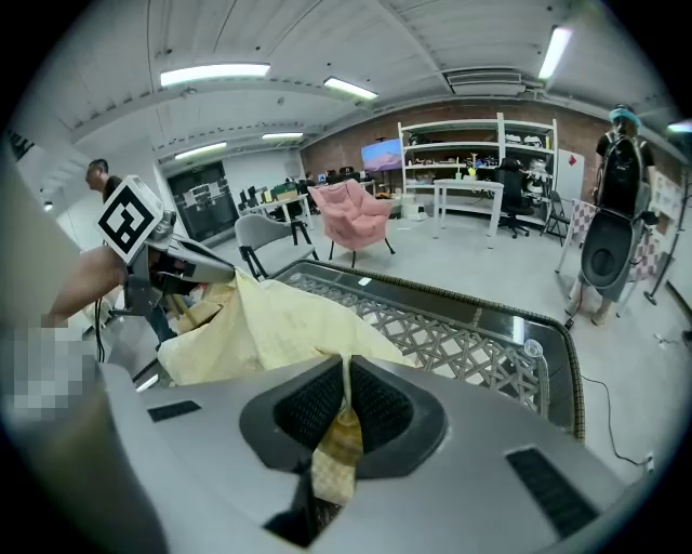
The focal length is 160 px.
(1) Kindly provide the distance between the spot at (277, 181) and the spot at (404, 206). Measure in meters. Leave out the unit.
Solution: 4.49
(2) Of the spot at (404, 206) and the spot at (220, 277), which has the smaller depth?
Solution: spot at (220, 277)
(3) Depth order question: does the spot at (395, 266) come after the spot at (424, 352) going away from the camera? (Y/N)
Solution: Y
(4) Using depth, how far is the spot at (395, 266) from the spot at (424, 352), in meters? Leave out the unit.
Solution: 1.51
